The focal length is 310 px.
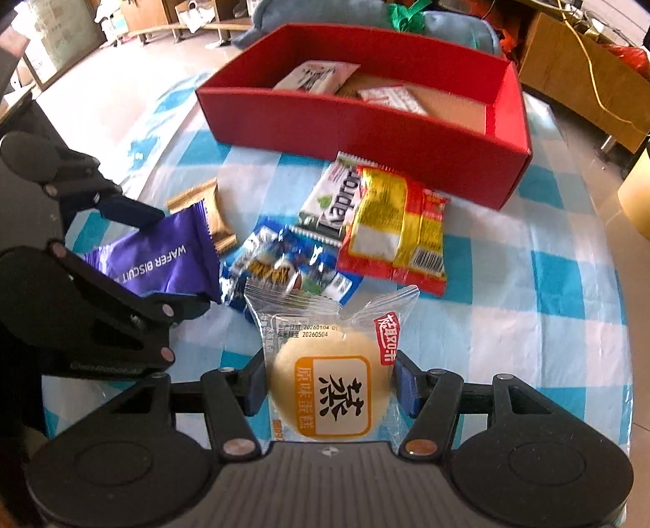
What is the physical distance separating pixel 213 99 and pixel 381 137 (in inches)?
6.03

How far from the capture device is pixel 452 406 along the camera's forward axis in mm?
68

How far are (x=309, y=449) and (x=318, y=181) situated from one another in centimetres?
21.0

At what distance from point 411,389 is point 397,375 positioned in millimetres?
15

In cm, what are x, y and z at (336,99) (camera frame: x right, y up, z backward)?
(0.8, 12.1, -20.4)

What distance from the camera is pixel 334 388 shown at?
10.9 centimetres

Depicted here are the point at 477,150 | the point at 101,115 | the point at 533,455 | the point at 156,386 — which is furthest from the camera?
the point at 101,115

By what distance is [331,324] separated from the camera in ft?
0.397

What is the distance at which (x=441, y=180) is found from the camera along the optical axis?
23.1 cm

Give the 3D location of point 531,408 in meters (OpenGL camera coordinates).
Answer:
(0.057, -0.039, -0.064)

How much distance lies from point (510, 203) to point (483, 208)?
0.105 ft

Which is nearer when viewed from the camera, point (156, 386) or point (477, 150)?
point (156, 386)

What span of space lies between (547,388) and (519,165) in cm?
16.1

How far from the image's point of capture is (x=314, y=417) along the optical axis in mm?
108

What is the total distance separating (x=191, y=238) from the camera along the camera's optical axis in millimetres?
185

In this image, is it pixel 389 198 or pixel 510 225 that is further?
pixel 510 225

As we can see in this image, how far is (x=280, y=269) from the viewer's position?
204 mm

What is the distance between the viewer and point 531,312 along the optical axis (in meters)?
0.190

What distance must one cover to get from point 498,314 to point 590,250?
13.7cm

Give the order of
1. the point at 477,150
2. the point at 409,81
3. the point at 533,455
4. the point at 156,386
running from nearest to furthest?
the point at 533,455, the point at 156,386, the point at 477,150, the point at 409,81

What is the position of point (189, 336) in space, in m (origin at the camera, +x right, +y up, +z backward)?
(-0.100, -0.052, -0.207)

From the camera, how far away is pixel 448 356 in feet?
0.600

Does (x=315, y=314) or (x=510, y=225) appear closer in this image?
(x=315, y=314)
